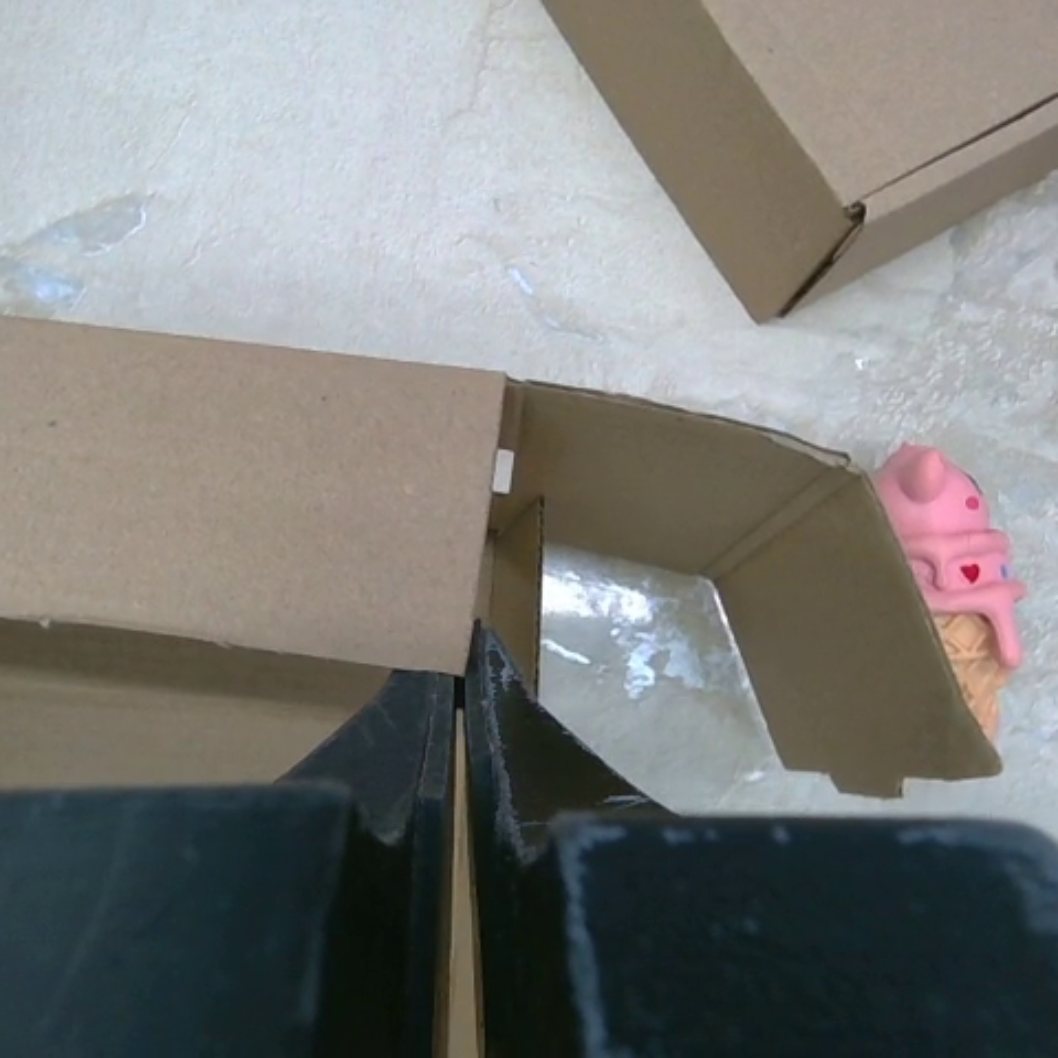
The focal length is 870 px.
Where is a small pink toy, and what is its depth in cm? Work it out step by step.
Position in the image: (937, 508)
Opposite edges: (912, 446), (1008, 669)
Size in pixels = sqrt((1008 - 912)^2 + (669 - 446)^2) = 243 px
True size: about 5.1 cm
Distance from the camera = focal length * true size / size in pixels = 870 * 5.1 / 243 = 18.3 cm
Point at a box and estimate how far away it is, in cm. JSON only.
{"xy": [818, 133], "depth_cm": 18.3}
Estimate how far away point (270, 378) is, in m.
0.131
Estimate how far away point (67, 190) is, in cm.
23.8
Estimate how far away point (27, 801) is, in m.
0.034
